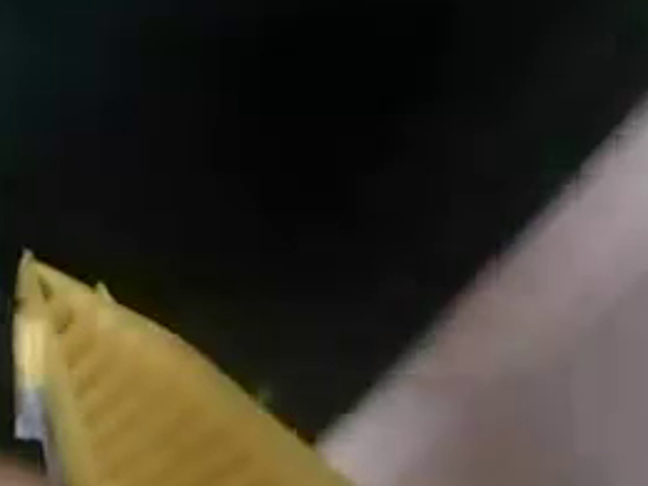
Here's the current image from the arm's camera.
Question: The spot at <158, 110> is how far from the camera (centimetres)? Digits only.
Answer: 12.2

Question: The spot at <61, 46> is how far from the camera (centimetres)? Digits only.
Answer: 11.4

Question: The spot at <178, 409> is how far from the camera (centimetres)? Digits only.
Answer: 10.5

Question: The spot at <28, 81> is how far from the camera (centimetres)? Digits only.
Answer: 11.7

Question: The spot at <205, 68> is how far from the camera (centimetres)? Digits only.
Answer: 11.9

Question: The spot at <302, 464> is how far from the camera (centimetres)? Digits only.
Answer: 9.9

